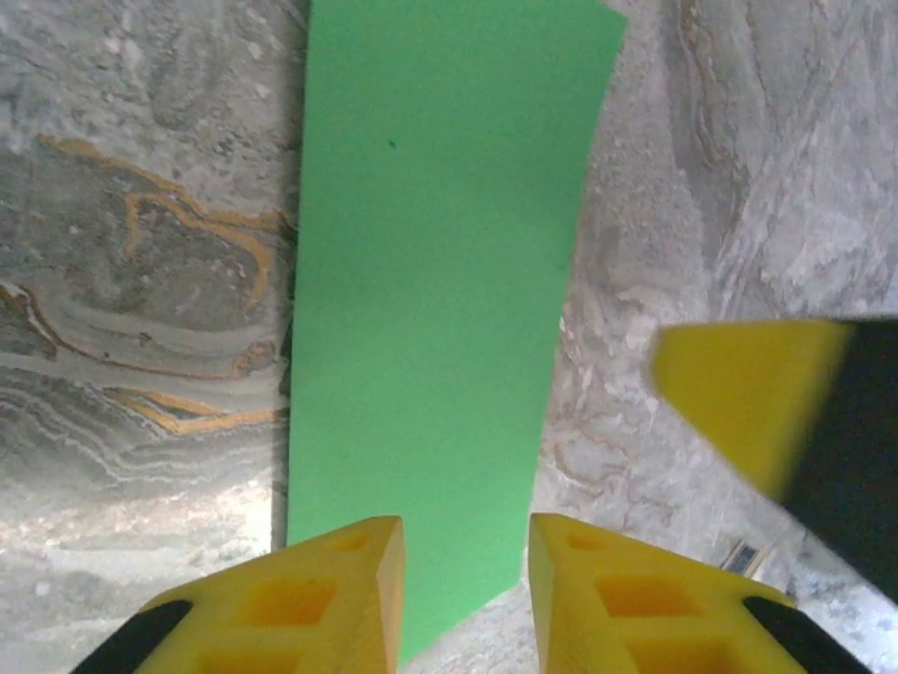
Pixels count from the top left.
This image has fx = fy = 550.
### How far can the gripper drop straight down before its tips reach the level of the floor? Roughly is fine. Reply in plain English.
I'd estimate 55 millimeters.

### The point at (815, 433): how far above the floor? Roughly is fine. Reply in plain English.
Its height is 87 millimeters.

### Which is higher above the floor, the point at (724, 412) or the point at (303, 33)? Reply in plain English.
The point at (724, 412) is higher.

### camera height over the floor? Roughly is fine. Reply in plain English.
The camera is at 111 millimeters.

